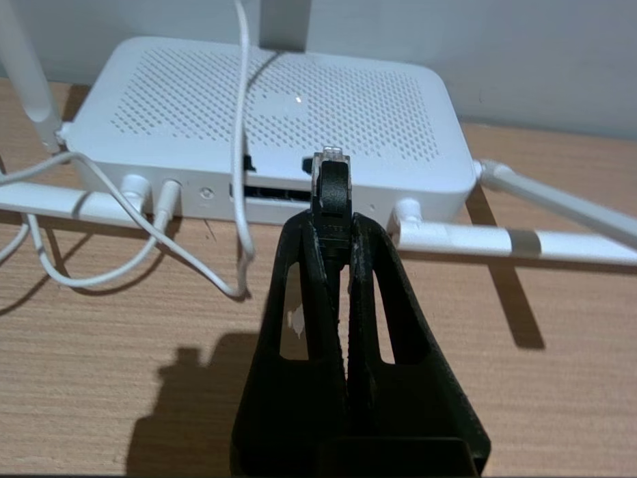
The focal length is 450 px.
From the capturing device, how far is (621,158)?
31.1 centimetres

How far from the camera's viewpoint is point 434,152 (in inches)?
9.15

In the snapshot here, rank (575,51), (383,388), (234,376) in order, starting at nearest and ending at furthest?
(383,388)
(234,376)
(575,51)

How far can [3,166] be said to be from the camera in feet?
0.764

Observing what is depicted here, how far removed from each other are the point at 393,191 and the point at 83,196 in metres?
0.141

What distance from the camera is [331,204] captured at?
11.9cm

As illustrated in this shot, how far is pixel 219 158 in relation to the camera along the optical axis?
207mm

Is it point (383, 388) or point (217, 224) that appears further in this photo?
point (217, 224)

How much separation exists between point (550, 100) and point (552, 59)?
3.0 cm

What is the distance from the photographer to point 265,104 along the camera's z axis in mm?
239

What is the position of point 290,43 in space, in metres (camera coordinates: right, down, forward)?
(-0.017, -0.121, 0.276)

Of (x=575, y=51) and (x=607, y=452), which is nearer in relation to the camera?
(x=607, y=452)

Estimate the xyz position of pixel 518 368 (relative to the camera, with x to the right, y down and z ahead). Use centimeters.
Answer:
(8.7, 5.6, 19.7)

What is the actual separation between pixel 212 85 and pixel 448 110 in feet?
0.439

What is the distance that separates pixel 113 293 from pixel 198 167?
6.8 centimetres

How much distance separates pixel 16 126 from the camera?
253 mm

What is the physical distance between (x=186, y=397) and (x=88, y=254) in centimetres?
8.8

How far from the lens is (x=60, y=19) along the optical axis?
25.3 cm

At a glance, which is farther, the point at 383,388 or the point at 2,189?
the point at 2,189

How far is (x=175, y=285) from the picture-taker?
200 mm

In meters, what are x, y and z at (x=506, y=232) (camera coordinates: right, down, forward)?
(0.088, -0.003, 0.215)

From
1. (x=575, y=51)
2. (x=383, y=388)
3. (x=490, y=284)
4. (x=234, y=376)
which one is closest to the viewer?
(x=383, y=388)

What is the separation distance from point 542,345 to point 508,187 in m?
0.076
